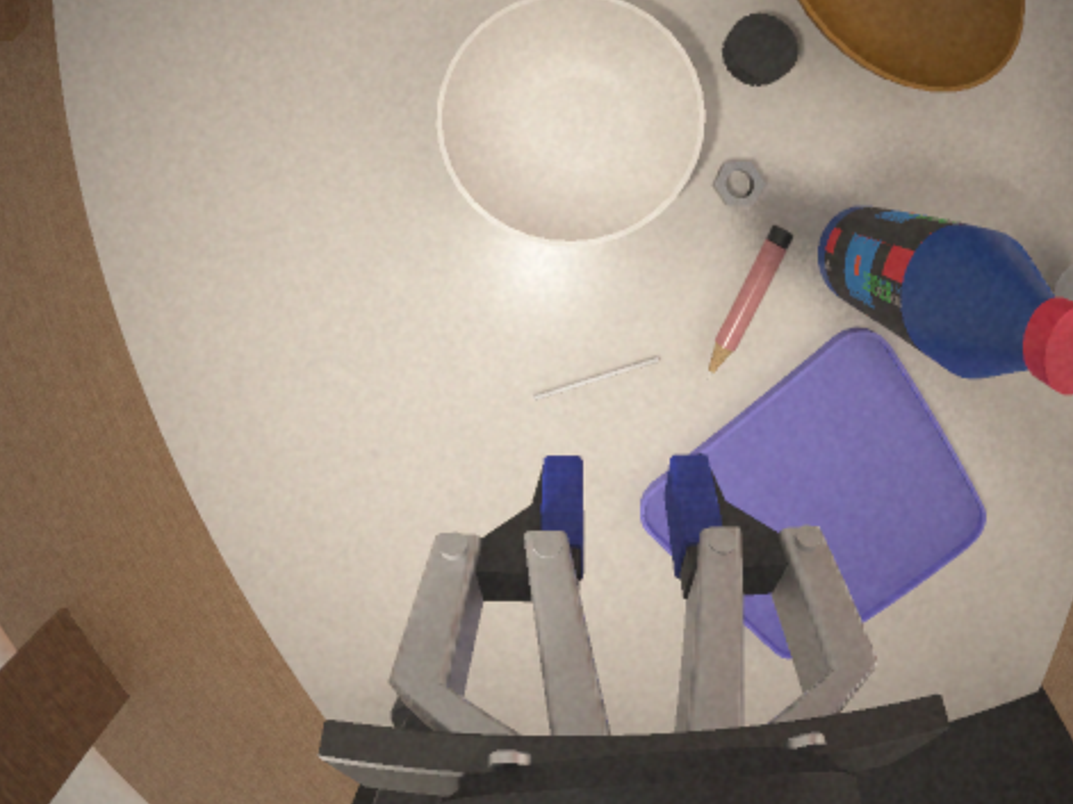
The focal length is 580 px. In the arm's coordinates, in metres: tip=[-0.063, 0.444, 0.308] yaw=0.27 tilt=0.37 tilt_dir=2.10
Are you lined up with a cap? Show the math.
Cap: pixel (759, 48)
Spot straight below the gripper: (629, 271)
Offset right in the image ~ 0.073 m
Offset up in the image ~ 0.135 m
Image right, in the arm's axes = (cos(yaw), sin(yaw)) = (cos(0.27), sin(0.27)) = (0.964, 0.267)
Image up, in the arm's axes = (-sin(yaw), cos(yaw)) = (-0.267, 0.964)
Move = offset right * image right + offset up * image up = 0.073 * (0.964, 0.267) + 0.135 * (-0.267, 0.964) = (0.034, 0.150) m
New position = tip + move = (-0.063, 0.444) + (0.034, 0.150) = (-0.029, 0.594) m
Distance to move = sqrt(0.034**2 + 0.150**2) = 0.154 m
Lined up (within 0.02 m)? 0.154 >= 0.02, so no
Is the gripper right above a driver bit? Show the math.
Driver bit: pixel (598, 376)
Spot straight below the gripper: (629, 271)
Offset right in the image ~ -0.018 m
Offset up in the image ~ -0.067 m
Image right, in the arm's axes = (cos(yaw), sin(yaw)) = (cos(0.27), sin(0.27)) = (0.964, 0.267)
Image up, in the arm's axes = (-sin(yaw), cos(yaw)) = (-0.267, 0.964)
Move = offset right * image right + offset up * image up = -0.018 * (0.964, 0.267) + (-0.067) * (-0.267, 0.964) = (0.001, -0.069) m
New position = tip + move = (-0.063, 0.444) + (0.001, -0.069) = (-0.062, 0.375) m
Distance to move = sqrt(0.001**2 + (-0.069)**2) = 0.069 m
Lined up (within 0.02 m)? 0.069 >= 0.02, so no
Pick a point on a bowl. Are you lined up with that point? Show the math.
Bowl: pixel (570, 119)
Spot straight below the gripper: (629, 271)
Offset right in the image ~ -0.034 m
Offset up in the image ~ 0.092 m
Image right, in the arm's axes = (cos(yaw), sin(yaw)) = (cos(0.27), sin(0.27)) = (0.964, 0.267)
Image up, in the arm's axes = (-sin(yaw), cos(yaw)) = (-0.267, 0.964)
Move = offset right * image right + offset up * image up = -0.034 * (0.964, 0.267) + 0.092 * (-0.267, 0.964) = (-0.057, 0.080) m
New position = tip + move = (-0.063, 0.444) + (-0.057, 0.080) = (-0.120, 0.524) m
Distance to move = sqrt((-0.057)**2 + 0.080**2) = 0.098 m
Lined up (within 0.02 m)? 0.098 >= 0.02, so no
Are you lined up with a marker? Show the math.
Marker: pixel (750, 297)
Spot straight below the gripper: (629, 271)
Offset right in the image ~ 0.073 m
Offset up in the image ~ -0.011 m
Image right, in the arm's axes = (cos(yaw), sin(yaw)) = (cos(0.27), sin(0.27)) = (0.964, 0.267)
Image up, in the arm's axes = (-sin(yaw), cos(yaw)) = (-0.267, 0.964)
Move = offset right * image right + offset up * image up = 0.073 * (0.964, 0.267) + (-0.011) * (-0.267, 0.964) = (0.073, 0.009) m
New position = tip + move = (-0.063, 0.444) + (0.073, 0.009) = (0.010, 0.453) m
Distance to move = sqrt(0.073**2 + 0.009**2) = 0.074 m
Lined up (within 0.02 m)? 0.074 >= 0.02, so no
